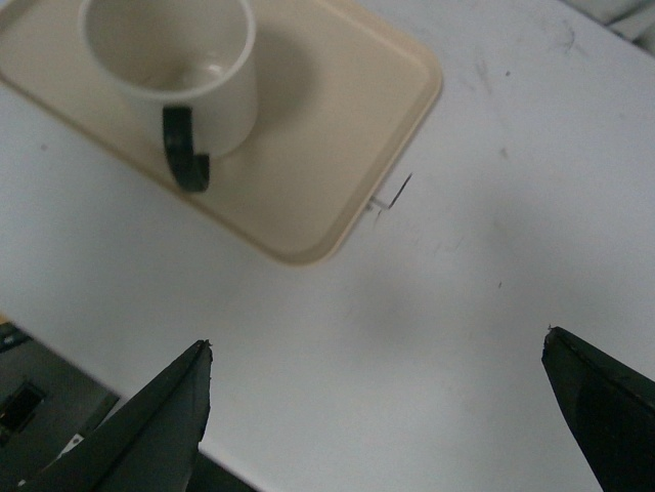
To grab the mug at <174, 72>, do I steer left or right? Tell me briefly.
left
To grab the handle at <186, 155>, do I steer left or right? Tell me briefly.
left
how far do I still have to push forward to be even with the mug at <174, 72>
Tell me briefly.
The mug at <174, 72>: 268 millimetres.
If we only count the gripper's forward direction, how far is the handle at <186, 155> from the fingertips? Answer in a sentence.
That'd be 152 millimetres.
State the up/down offset of the mug at <174, 72> from the gripper's pointing line in the tool frame. Tell me briefly.
Should be 32 millimetres up.
